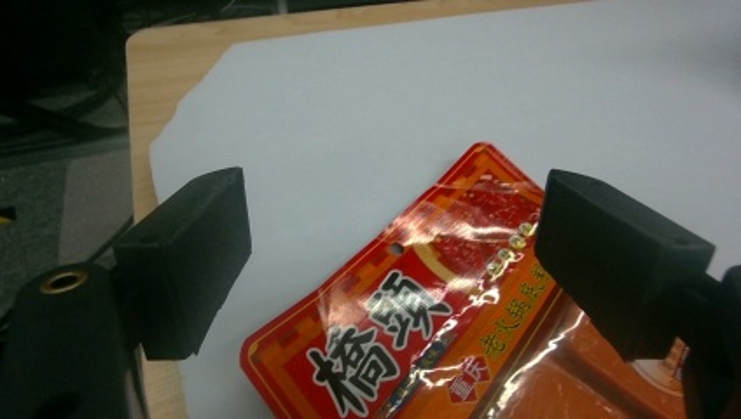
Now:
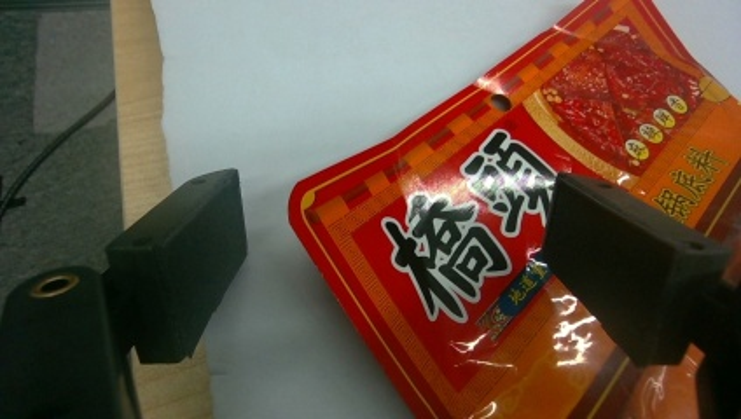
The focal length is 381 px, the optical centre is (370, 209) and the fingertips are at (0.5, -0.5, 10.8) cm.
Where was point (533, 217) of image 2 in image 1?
[416, 333]
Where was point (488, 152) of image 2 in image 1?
[385, 289]
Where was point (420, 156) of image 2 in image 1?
[336, 299]
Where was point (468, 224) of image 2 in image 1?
[369, 344]
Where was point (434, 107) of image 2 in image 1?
[347, 261]
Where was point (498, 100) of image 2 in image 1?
[395, 247]
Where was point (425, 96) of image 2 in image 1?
[342, 252]
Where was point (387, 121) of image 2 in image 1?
[312, 277]
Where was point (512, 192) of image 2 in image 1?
[401, 316]
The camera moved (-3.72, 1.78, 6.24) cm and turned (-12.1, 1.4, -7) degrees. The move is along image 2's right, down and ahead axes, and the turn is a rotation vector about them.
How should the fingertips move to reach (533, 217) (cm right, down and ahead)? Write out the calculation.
In image 1: (416, 333)
Lens distortion: small
Without the rotation = (416, 333) rotated by (12.1, -1.4, 7) degrees = (395, 252)
Disparity in x = 395 - 533 = -138 px
Pixels from centre = 395 - 370 = 25 px
Depth = (focal length * move right - pixels from centre * move ahead) / disparity = (381 * (-3.72) - 25 * 6.24) / (-138) = (-1417.32 - 156) / (-138) = -1573.32 / (-138) = 11.4 cm
Right of the camera = (x - centre x) * depth / focal length = (533 - 370) * 11.4 / 381 = 4.9 cm
Down from the camera = (y - centre y) * depth / focal length = (217 - 209) * 11.4 / 381 = 0.2 cm
Offset = (right, down, depth) - fingertips = (4.9, 0.2, 11.4) - (0.5, -0.5, 10.8) = (4.4, 0.7, 0.6) cm
Is that point where the fingertips would close? maybe
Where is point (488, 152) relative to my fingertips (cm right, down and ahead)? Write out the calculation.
In image 1: (385, 289)
Lens distortion: small
Without the rotation = (385, 289) rotated by (12.1, -1.4, 7) degrees = (371, 208)
Disparity in x = 371 - 488 = -117 px
Pixels from centre = 371 - 370 = 1 px
Depth = (focal length * move right - pixels from centre * move ahead) / disparity = (381 * (-3.72) - 1 * 6.24) / (-117) = (-1417.32 - 6.24) / (-117) = -1423.56 / (-117) = 12.2 cm
Right of the camera = (x - centre x) * depth / focal length = (488 - 370) * 12.2 / 381 = 3.8 cm
Down from the camera = (y - centre y) * depth / focal length = (152 - 209) * 12.2 / 381 = -1.8 cm
Offset = (right, down, depth) - fingertips = (3.8, -1.8, 12.2) - (0.5, -0.5, 10.8) = (3.3, -1.3, 1.4) cm
Is that point where the fingertips would close? no
